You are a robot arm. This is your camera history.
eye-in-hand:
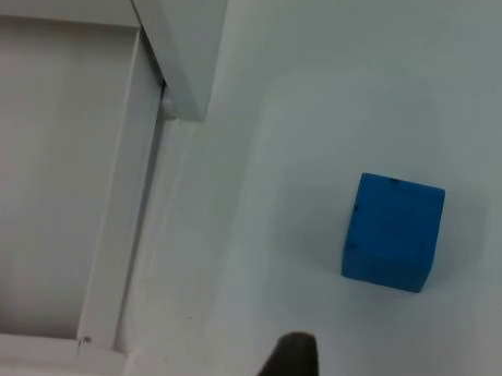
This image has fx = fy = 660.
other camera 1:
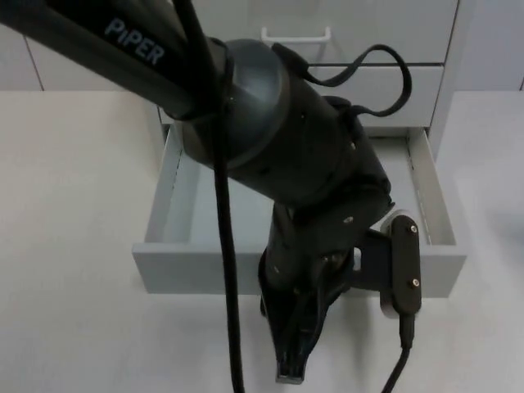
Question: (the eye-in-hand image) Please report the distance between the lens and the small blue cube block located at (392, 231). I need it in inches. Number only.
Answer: 14.6

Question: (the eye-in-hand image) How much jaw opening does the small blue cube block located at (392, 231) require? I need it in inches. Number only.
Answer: 2.0

